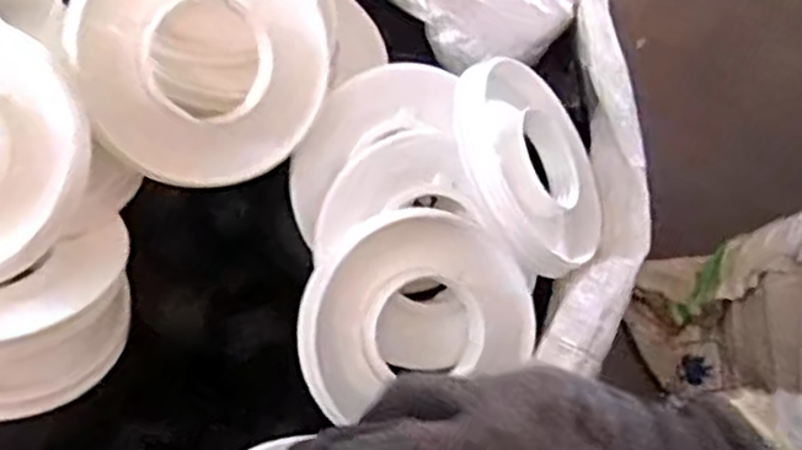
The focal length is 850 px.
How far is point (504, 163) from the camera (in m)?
0.491
